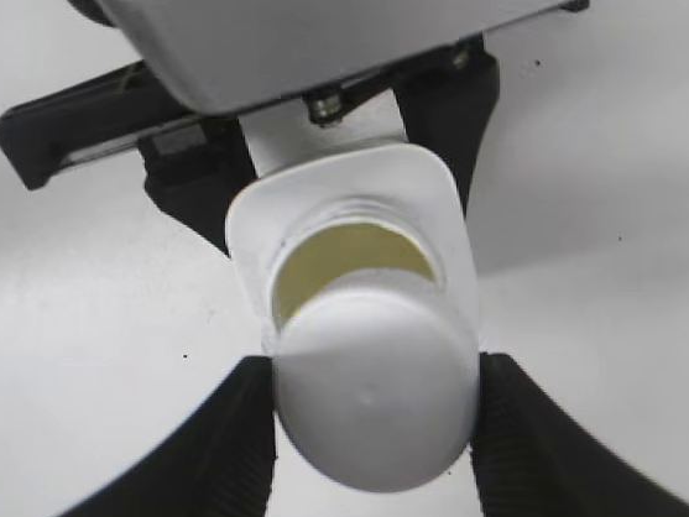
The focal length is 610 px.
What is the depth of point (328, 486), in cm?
25.7
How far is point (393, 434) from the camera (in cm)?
10.1
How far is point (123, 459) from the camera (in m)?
0.26
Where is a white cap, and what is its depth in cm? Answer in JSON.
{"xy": [375, 364], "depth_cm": 9.9}
